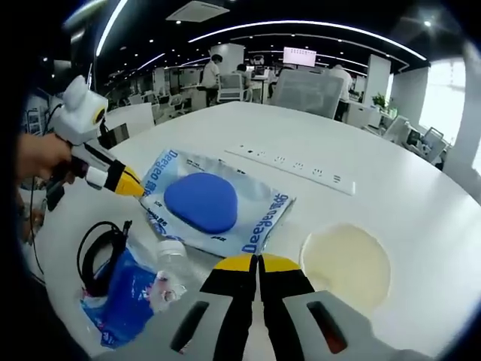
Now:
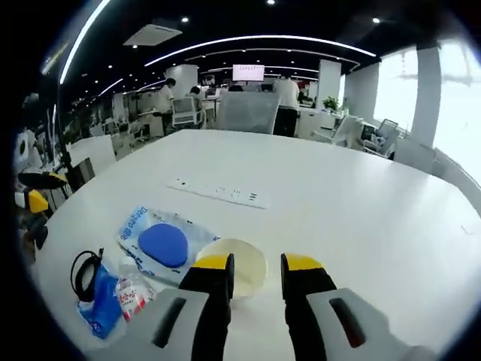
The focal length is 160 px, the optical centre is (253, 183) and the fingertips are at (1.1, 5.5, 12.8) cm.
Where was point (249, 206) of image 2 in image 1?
[334, 189]
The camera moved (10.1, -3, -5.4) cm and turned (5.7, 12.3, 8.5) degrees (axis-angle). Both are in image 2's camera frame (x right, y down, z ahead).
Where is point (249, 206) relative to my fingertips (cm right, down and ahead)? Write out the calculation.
Match in image 1: (334, 189)
Lens distortion: too large to triangulate
Depth by eye ≈ 35.3 cm
Right of the camera = (x - centre x) · depth / focal length = (249 - 253) · 35.3 / 160 = -0.9 cm
Down from the camera = (y - centre y) · depth / focal length = (206 - 183) · 35.3 / 160 = 5.1 cm
Offset = (right, down, depth) - fingertips = (-0.9, 5.1, 35.3) - (1.1, 5.5, 12.8) = (-2.0, -0.4, 22.5) cm
Between the fingers? no
